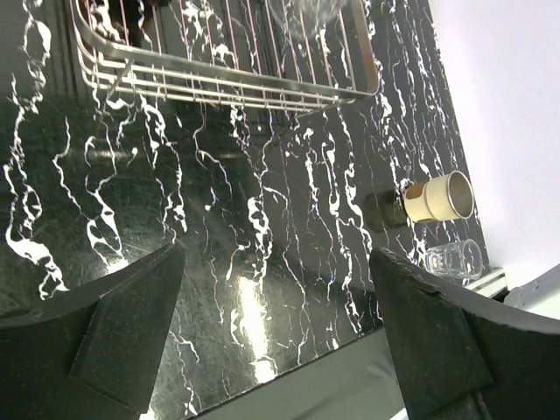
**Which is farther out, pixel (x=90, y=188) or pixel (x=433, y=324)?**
pixel (x=90, y=188)

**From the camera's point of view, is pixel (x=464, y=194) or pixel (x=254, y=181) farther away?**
pixel (x=464, y=194)

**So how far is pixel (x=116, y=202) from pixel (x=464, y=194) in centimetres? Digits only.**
51.7

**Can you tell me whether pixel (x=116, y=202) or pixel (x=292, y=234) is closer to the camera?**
pixel (x=116, y=202)

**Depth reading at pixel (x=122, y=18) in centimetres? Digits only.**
34.2

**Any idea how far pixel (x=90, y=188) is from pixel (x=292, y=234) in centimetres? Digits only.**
22.7

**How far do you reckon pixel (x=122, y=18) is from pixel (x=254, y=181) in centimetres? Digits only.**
21.5

